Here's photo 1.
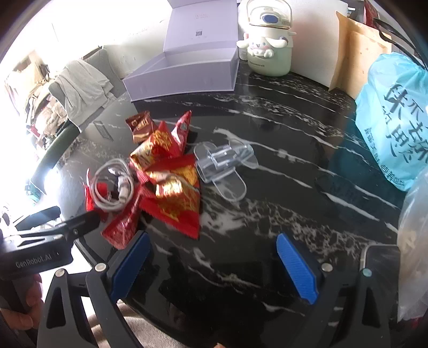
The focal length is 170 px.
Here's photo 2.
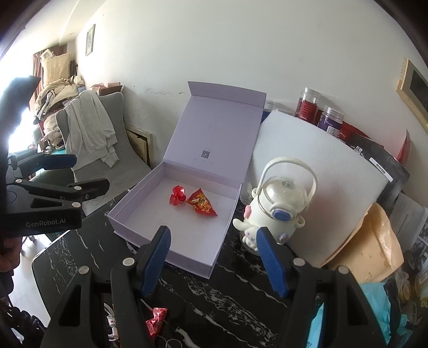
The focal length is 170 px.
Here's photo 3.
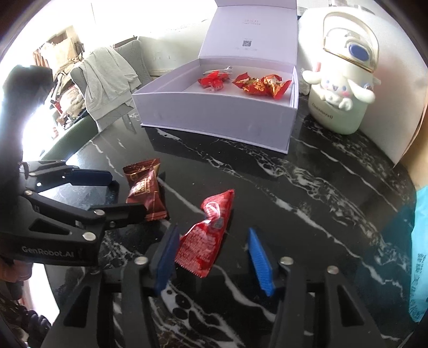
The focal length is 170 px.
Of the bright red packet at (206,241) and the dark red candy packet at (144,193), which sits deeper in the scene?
dark red candy packet
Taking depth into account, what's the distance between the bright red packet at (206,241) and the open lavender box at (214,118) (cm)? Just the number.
14
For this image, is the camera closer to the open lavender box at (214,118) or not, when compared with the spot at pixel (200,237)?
no
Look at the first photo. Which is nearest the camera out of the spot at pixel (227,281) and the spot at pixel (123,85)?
spot at pixel (227,281)
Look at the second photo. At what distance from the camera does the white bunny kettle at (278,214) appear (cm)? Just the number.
22
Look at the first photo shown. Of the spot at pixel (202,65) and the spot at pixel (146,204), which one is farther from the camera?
spot at pixel (202,65)
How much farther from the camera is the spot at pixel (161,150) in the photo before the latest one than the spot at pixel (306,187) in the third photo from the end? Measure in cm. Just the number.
79
